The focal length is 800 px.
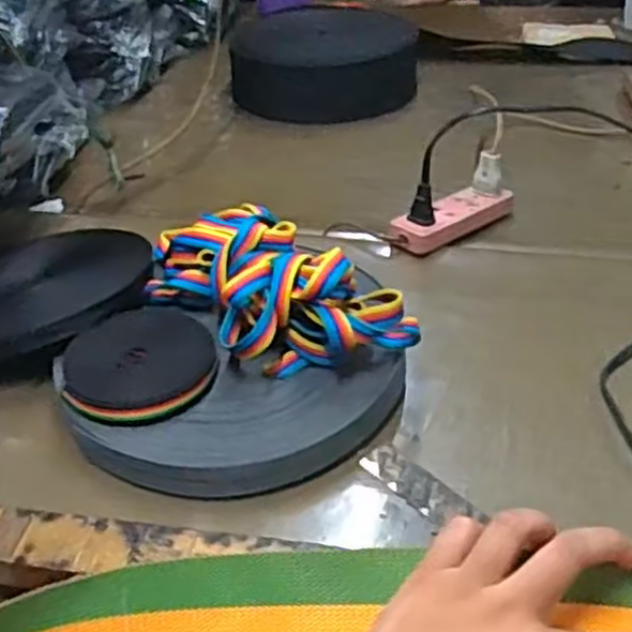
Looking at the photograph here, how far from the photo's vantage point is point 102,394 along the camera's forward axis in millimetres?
543

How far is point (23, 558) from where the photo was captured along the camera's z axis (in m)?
0.434

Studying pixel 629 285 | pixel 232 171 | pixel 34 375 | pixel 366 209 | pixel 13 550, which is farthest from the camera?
pixel 232 171

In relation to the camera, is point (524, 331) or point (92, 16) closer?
point (524, 331)

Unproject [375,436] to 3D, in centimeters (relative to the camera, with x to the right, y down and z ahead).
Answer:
(4.1, 8.4, 55.9)

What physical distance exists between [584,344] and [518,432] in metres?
0.114

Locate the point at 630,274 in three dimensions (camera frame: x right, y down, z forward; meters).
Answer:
(0.277, -0.037, 0.715)

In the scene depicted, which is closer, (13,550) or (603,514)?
(13,550)

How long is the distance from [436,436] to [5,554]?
11.36 inches

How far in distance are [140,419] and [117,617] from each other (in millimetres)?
175

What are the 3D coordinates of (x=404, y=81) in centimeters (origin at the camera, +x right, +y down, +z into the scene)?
(12.1, -32.1, 108.8)

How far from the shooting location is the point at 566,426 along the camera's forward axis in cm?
56.8

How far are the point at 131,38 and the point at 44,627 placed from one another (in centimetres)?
88.4

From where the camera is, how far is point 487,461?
0.545 meters

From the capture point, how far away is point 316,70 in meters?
1.062

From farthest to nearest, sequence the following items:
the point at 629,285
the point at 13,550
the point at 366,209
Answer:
the point at 366,209 → the point at 629,285 → the point at 13,550

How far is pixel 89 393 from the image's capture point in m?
0.543

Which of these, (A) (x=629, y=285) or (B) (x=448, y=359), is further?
(A) (x=629, y=285)

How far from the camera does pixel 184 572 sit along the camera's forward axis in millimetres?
393

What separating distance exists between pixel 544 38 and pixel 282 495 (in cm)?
103.0

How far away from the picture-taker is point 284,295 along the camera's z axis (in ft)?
1.829

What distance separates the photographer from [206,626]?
0.395m

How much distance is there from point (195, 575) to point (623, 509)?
281 mm
